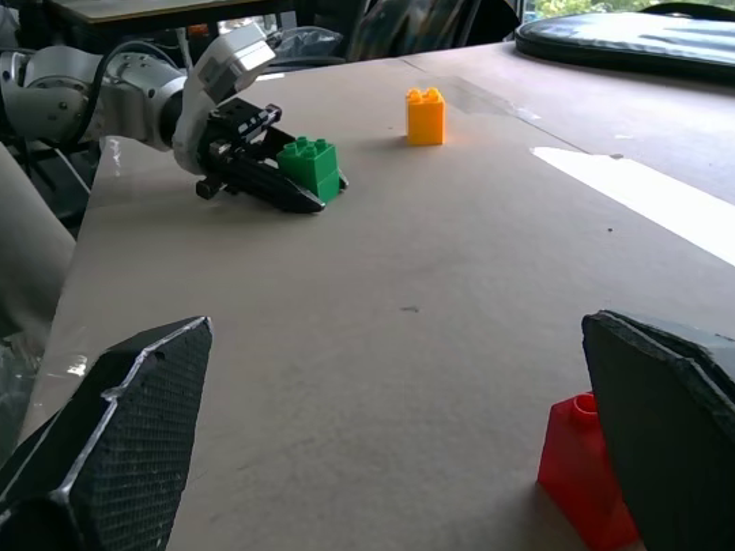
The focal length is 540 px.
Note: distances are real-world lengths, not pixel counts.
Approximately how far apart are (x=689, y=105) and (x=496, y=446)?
1.491ft

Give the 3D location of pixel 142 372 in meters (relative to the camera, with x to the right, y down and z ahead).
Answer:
(-0.031, 0.013, 0.073)

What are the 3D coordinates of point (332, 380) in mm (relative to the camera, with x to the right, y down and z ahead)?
(-15, 46, 237)

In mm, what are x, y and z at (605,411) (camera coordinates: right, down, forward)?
(41, 24, 94)

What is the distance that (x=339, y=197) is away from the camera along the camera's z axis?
388 millimetres

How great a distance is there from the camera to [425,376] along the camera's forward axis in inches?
9.25

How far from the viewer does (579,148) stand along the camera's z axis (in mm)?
431

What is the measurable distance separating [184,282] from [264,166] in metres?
0.11

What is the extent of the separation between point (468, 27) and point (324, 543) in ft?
3.17

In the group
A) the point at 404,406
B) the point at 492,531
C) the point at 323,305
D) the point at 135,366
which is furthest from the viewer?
the point at 323,305

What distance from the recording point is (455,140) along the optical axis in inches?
18.31

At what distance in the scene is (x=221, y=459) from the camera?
8.06 inches

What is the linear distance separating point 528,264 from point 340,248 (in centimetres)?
11.0

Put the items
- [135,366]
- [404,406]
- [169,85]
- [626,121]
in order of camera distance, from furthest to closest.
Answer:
[626,121] → [169,85] → [404,406] → [135,366]

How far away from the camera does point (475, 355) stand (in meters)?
0.24

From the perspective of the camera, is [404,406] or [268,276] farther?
[268,276]

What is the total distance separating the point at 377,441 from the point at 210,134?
25.8 centimetres

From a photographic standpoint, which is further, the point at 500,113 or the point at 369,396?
the point at 500,113

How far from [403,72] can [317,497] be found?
0.60 meters

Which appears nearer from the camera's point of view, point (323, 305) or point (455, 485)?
point (455, 485)

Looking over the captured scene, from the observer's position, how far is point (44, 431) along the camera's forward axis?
6.3cm

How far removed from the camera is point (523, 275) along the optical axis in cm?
29.0

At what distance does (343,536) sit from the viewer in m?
0.18
